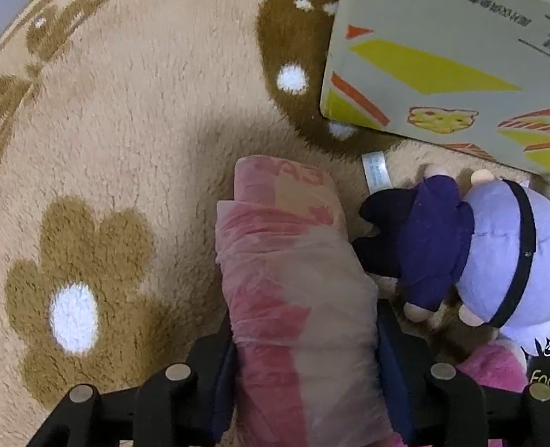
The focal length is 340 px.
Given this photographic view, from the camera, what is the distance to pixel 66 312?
0.145 meters

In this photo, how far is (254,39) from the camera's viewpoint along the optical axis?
162mm

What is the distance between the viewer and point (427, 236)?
0.119 meters

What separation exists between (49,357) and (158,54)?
0.175 metres

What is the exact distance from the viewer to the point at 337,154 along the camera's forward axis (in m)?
0.155

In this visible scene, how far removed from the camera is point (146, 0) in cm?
17.0

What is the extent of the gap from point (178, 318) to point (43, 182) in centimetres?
10.9

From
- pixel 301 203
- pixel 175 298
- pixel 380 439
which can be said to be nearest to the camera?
pixel 380 439

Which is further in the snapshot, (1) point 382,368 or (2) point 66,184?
(2) point 66,184

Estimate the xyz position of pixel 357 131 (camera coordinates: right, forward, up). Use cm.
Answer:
(3.9, 15.6, 4.5)

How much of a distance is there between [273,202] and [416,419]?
85 millimetres

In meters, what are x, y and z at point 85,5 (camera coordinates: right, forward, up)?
(-0.152, 0.189, 0.165)

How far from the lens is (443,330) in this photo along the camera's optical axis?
142 millimetres

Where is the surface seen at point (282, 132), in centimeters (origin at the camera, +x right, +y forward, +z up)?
(0.3, 15.5, 4.3)

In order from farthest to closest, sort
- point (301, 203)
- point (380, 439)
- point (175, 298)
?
1. point (175, 298)
2. point (301, 203)
3. point (380, 439)

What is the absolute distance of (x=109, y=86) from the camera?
0.534ft

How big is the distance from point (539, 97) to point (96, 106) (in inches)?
8.07

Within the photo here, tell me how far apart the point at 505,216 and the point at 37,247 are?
224 mm

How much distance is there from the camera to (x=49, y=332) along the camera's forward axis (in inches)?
5.63

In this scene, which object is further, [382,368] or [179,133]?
[179,133]

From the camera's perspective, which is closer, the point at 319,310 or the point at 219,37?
the point at 319,310

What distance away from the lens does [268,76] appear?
15.9cm

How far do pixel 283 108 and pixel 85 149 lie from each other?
10.8 centimetres
